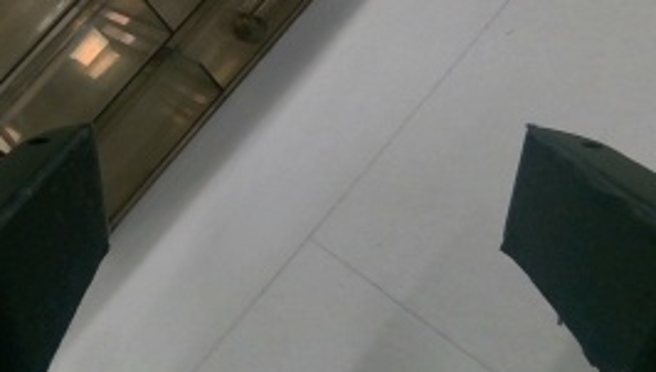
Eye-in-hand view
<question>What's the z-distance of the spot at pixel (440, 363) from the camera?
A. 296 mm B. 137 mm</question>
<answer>B. 137 mm</answer>
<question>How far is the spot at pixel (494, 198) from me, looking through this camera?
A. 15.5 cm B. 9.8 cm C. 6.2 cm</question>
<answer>A. 15.5 cm</answer>
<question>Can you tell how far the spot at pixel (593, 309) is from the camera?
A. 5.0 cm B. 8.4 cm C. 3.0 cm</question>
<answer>B. 8.4 cm</answer>
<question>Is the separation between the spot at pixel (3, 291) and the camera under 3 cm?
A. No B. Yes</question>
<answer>A. No</answer>
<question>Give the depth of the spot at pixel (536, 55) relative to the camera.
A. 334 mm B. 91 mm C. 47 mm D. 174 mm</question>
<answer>D. 174 mm</answer>
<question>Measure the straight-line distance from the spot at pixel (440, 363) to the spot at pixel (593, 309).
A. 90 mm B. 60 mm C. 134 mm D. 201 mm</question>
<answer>B. 60 mm</answer>
